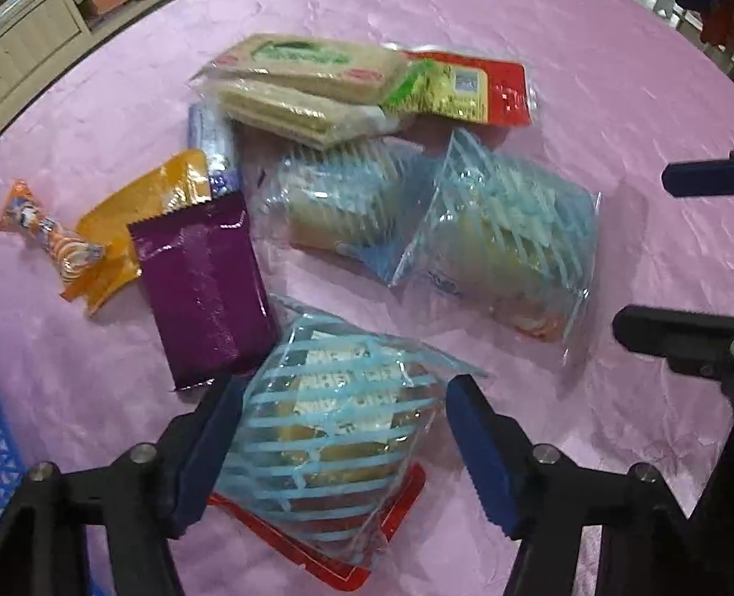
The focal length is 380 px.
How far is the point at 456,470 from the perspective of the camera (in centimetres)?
13.3

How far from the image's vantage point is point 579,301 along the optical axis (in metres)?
0.126

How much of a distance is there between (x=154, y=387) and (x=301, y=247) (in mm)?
91

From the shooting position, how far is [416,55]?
0.194m

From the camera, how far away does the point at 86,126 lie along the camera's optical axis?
19.5 cm

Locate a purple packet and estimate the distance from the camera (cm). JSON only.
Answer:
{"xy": [206, 291], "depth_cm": 13.8}

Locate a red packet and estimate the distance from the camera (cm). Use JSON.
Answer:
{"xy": [345, 575], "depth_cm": 9.6}

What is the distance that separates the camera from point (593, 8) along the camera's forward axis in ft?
0.848

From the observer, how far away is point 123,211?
156 millimetres

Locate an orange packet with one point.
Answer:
(127,236)

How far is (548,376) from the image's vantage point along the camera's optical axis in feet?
0.475

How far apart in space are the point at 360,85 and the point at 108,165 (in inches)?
6.33

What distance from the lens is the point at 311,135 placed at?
14.2 centimetres

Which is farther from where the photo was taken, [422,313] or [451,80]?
[451,80]

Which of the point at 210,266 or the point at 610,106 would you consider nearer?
the point at 210,266

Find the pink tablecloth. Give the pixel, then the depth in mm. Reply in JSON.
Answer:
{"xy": [611, 71], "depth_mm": 217}

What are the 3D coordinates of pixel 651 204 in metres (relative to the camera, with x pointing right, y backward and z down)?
(0.175, -0.175, -0.054)

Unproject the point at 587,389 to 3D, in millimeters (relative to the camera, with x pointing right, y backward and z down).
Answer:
(98, -143, 41)

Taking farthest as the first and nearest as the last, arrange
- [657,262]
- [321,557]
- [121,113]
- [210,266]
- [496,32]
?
1. [496,32]
2. [121,113]
3. [657,262]
4. [210,266]
5. [321,557]

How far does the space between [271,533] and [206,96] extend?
0.208m

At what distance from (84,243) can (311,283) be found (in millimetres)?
117
